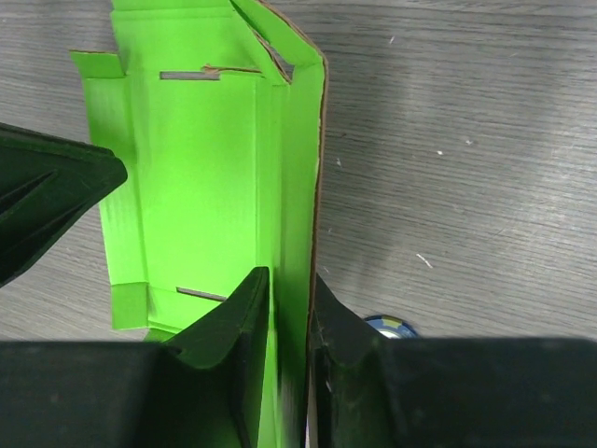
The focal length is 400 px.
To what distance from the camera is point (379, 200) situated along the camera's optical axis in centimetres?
19.0

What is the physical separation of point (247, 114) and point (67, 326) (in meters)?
0.22

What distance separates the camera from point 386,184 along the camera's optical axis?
0.19 metres

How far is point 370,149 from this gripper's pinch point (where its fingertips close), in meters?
0.07

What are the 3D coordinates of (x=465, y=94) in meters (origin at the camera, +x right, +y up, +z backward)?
(0.068, 0.053, -0.166)

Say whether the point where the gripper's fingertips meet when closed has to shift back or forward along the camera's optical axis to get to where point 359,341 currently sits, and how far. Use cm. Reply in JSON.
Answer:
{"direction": "back", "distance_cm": 6.8}

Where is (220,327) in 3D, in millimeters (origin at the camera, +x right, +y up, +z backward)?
(-17, -23, -90)

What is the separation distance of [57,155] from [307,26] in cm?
12.1

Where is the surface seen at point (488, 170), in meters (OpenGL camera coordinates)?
(0.080, 0.023, -0.171)

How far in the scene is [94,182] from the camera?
191mm

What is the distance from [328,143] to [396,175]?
0.03 m

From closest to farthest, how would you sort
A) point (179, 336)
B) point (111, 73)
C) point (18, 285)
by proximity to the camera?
point (179, 336) → point (111, 73) → point (18, 285)

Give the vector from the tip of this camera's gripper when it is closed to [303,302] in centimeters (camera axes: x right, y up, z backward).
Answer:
(0.8, -0.1, 4.2)

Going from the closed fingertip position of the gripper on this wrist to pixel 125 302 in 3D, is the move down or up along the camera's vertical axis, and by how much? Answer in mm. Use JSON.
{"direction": "down", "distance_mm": 29}

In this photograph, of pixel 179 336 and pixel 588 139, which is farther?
pixel 588 139

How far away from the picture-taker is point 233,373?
6.6 cm

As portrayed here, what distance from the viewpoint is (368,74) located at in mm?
175

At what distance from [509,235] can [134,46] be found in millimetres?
201

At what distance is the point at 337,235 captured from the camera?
7.95 inches

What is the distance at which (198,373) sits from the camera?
0.04 metres

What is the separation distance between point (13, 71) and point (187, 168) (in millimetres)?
127

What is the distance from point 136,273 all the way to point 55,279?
80mm

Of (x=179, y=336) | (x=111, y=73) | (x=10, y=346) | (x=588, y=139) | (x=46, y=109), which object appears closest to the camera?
(x=10, y=346)

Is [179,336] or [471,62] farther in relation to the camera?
[471,62]

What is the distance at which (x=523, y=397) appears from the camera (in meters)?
0.03

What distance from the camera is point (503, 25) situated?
6.08 inches

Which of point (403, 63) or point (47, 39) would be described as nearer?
point (403, 63)
